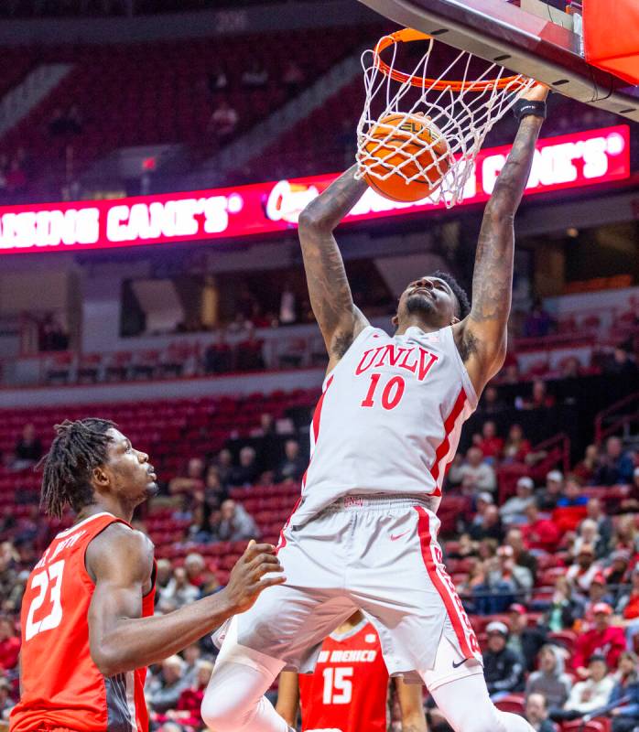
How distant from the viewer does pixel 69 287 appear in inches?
943

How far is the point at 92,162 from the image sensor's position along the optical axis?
2291 cm

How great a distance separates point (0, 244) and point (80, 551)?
55.3ft

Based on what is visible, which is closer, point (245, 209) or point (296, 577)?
point (296, 577)

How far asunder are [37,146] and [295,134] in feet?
16.8

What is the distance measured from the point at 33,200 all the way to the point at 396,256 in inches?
246

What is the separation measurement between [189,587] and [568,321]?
8.65 metres

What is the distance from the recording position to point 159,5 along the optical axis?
24547mm

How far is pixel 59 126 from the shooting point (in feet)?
76.8

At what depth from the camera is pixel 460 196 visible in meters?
4.68

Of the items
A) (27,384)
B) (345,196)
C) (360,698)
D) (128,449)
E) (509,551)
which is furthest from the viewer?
(27,384)

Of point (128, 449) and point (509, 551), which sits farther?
point (509, 551)

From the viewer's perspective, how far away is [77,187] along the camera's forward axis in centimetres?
2061

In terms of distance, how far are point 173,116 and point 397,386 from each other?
19913 mm

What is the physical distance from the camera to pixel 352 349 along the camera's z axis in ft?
14.5

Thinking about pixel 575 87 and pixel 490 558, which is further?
pixel 490 558

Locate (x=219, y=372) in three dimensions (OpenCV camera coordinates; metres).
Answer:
(-1.69, 0.12, 20.92)

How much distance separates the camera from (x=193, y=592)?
482 inches

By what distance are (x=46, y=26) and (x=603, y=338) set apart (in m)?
12.8

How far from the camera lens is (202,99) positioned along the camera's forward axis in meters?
23.5

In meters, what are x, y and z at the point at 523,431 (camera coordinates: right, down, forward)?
(2.49, 0.80, 15.14)

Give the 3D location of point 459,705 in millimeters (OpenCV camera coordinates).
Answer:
(421, 1025, 3736)

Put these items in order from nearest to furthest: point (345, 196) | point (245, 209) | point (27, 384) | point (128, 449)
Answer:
1. point (128, 449)
2. point (345, 196)
3. point (245, 209)
4. point (27, 384)
